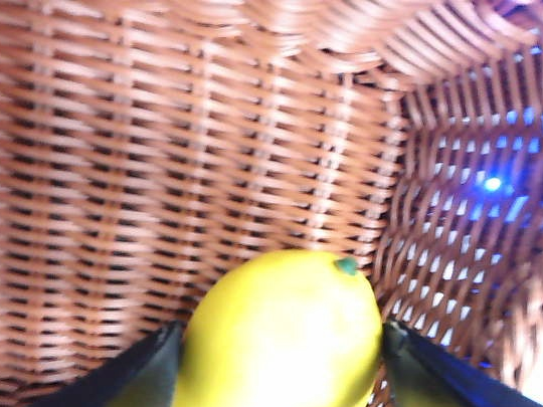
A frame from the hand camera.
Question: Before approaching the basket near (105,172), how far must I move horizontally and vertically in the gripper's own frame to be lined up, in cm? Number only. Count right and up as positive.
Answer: [-5.5, 4.2]

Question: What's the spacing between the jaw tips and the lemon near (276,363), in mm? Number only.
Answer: 11

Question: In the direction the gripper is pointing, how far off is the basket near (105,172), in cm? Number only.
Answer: 3.3

